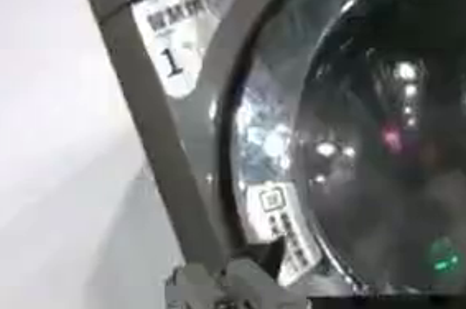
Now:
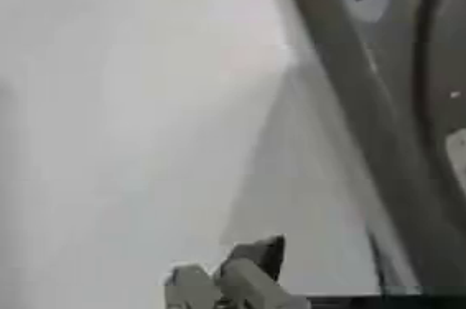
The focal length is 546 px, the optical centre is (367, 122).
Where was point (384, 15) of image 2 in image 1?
[194, 91]
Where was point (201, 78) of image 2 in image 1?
[73, 121]
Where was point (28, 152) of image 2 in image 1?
out of view
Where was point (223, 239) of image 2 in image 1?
[85, 285]
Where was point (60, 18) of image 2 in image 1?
out of view
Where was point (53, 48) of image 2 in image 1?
out of view
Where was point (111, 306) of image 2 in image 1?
out of view
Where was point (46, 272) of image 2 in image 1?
out of view
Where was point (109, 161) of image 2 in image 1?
out of view
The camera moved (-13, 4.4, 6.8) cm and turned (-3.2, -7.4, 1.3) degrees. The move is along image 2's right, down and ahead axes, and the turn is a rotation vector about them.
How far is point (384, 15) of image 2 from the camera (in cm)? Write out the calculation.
Same point in image 1: (194, 91)
Lens distortion: small
With the camera's turn undone = (194, 91) rotated by (3.2, 7.4, -1.3) degrees = (267, 65)
Shift in x = 267 − 384 = -117 px
Pixels from centre = 267 − 367 = -100 px
Depth = (focal length × move right − pixels from centre × move ahead) / shift = (546 × (-13) − (-100) × 6.8) / (-117) = (-7098 − (-680)) / (-117) = -6418 / (-117) = 54.9 cm
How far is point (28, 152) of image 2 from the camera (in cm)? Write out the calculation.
Same point in image 1: out of view, so can't triangulate
Depth ≈ 122.1 cm
